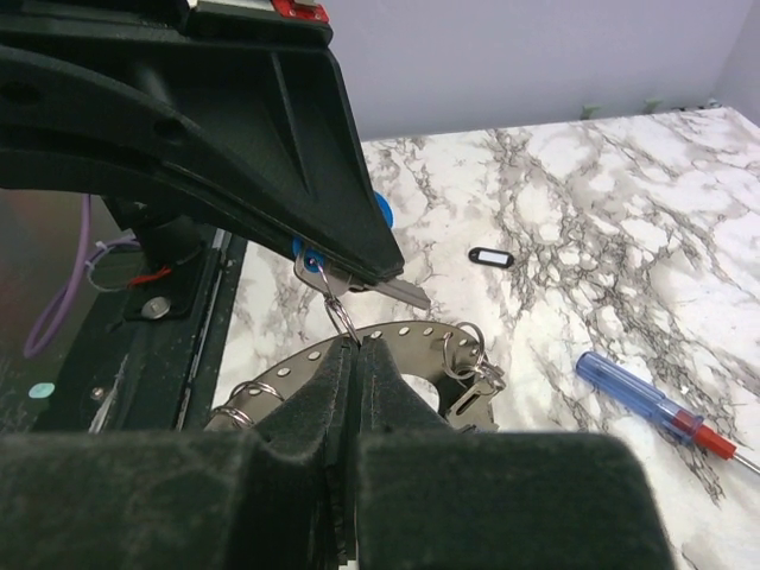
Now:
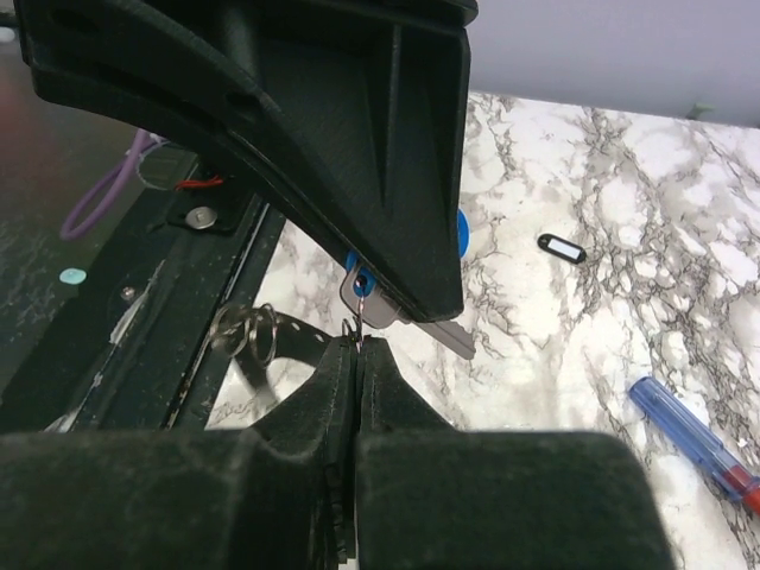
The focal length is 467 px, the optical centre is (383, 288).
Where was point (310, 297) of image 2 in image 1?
[270, 356]
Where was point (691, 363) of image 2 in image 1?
[626, 331]
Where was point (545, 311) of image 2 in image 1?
[487, 316]
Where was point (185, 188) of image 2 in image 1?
[137, 284]
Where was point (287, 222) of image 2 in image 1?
[238, 291]
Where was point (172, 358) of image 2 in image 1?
hidden
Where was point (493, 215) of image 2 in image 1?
[424, 243]
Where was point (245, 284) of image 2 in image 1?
[208, 359]
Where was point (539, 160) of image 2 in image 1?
[457, 185]
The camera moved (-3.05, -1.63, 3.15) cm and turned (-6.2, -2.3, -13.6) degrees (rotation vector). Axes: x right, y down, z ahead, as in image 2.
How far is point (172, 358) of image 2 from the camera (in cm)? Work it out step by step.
Same point in image 1: hidden, so can't triangulate
Depth ≈ 37.1 cm
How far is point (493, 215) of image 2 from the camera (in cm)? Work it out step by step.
Same point in image 1: (424, 243)
Lens distortion: small
With the camera's turn undone = (424, 243) rotated by (6.2, 2.3, 13.6) degrees = (459, 205)
Shift in x = 459 − 493 = -34 px
Pixels from centre = 459 − 383 = 76 px
Depth = (focal length × move right − pixels from centre × move ahead) ÷ shift = (467 × (-3.05) − 76 × 3.15) ÷ (-34) = (-1424.35 − 239.4) ÷ (-34) = -1663.75 ÷ (-34) = 48.9 cm
